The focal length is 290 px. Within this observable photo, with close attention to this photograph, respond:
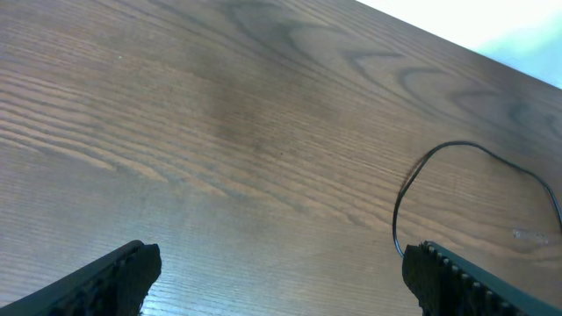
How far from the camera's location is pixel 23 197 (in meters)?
0.301

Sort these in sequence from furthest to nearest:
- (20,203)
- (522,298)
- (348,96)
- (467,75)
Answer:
(467,75) → (348,96) → (20,203) → (522,298)

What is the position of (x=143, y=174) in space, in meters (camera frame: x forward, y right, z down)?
(0.336, -0.165, 0.019)

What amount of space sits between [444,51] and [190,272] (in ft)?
1.747

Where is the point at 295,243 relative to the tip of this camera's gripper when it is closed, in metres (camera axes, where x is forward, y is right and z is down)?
(0.278, 0.017, 0.078)

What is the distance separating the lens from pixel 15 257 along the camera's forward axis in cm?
29.2

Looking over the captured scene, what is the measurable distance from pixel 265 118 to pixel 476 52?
42.2 cm

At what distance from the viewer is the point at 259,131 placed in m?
0.383

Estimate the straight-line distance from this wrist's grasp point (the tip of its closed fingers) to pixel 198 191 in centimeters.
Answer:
27.5

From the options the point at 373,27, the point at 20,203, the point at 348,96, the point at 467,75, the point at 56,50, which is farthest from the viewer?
the point at 467,75

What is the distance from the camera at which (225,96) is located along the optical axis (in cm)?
37.7

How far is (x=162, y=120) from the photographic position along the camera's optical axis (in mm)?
351

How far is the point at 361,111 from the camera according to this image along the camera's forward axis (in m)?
0.431

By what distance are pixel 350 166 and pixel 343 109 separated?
85 millimetres

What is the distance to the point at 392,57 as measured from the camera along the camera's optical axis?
462mm

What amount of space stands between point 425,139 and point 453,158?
61 millimetres

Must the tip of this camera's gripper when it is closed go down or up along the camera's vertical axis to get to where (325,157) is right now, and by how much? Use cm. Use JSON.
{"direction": "up", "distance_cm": 3.5}

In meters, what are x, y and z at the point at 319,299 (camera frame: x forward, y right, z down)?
(0.371, 0.047, 0.185)

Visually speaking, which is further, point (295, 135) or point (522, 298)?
point (295, 135)

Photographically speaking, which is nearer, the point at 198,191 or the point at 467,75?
the point at 198,191

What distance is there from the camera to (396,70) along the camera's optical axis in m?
0.461

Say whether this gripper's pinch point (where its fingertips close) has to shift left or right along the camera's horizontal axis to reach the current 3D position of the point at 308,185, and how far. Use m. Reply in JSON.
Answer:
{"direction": "right", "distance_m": 0.036}

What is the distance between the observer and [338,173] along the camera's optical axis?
40.5cm

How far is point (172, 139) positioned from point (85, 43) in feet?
0.505

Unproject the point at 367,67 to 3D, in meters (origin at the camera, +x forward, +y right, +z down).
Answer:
(0.446, 0.132, -0.143)

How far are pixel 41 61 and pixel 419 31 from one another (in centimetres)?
54.8

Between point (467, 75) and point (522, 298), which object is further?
point (467, 75)
